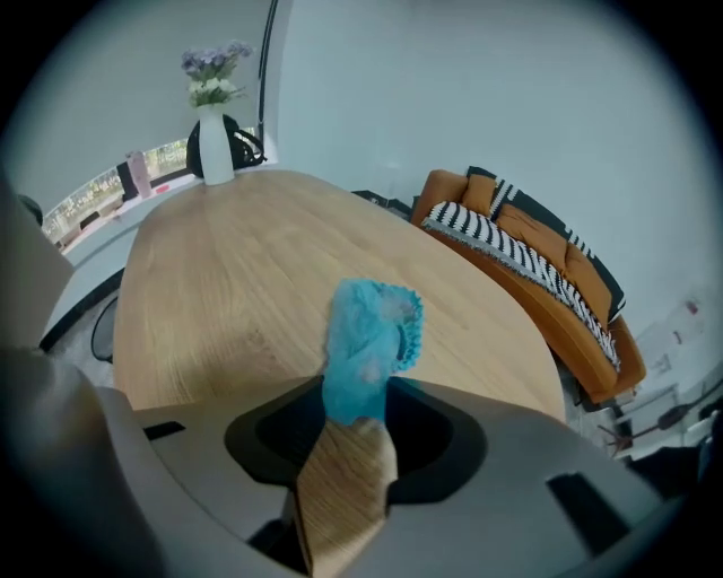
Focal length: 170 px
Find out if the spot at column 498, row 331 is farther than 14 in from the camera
no
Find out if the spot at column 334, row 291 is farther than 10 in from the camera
no
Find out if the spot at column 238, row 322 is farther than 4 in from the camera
yes
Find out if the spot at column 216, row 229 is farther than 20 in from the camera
no
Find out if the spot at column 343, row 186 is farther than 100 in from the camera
no
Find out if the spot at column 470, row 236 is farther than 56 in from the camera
no
